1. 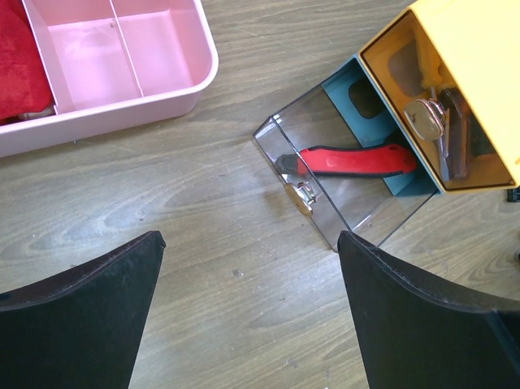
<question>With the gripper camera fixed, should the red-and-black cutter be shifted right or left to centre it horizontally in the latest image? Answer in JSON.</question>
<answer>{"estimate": "left"}</answer>
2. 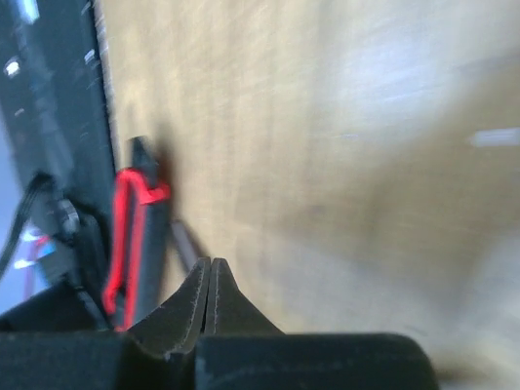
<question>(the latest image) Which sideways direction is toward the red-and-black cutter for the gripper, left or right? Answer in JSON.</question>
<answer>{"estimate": "left"}</answer>
